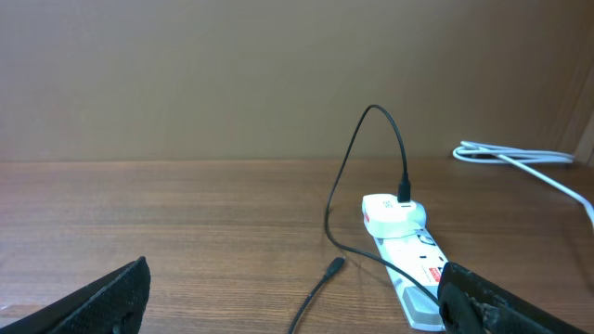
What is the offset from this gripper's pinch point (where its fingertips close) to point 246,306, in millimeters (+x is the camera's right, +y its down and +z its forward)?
(-48, 107, 207)

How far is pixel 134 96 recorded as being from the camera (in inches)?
23.47

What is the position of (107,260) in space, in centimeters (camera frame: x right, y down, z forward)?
(-23.2, 11.7, 37.0)

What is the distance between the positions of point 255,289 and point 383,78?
17.22 inches

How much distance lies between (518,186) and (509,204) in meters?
0.074

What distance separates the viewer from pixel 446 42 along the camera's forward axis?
532mm

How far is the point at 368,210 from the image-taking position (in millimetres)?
364

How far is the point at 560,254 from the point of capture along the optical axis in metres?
0.352

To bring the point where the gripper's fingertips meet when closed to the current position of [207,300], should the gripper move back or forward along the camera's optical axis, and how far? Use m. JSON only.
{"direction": "forward", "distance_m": 0.216}

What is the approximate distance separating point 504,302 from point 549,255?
0.391 meters

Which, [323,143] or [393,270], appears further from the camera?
[323,143]

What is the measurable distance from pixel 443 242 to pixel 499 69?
374 millimetres

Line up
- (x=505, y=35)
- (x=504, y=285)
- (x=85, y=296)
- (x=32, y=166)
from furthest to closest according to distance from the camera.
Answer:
(x=32, y=166)
(x=505, y=35)
(x=504, y=285)
(x=85, y=296)

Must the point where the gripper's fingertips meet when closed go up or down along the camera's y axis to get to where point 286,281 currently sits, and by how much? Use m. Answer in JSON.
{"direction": "down", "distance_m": 0.092}

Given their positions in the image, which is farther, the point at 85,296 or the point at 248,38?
the point at 248,38

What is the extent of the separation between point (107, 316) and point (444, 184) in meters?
0.538

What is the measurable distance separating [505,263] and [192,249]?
37.6 cm

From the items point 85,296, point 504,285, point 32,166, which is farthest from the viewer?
point 32,166

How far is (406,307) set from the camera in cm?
28.4

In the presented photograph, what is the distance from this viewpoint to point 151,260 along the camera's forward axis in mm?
369

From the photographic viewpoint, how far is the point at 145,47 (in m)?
0.555

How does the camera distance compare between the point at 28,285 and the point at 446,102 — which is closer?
the point at 28,285

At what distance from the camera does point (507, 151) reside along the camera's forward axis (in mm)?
586

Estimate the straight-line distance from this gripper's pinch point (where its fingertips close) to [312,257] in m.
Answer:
0.281

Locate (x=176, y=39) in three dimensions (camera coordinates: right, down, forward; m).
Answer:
(-0.214, -0.231, 0.546)

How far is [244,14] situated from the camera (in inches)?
20.64

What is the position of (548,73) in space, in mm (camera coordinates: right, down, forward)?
(469, -170, 549)
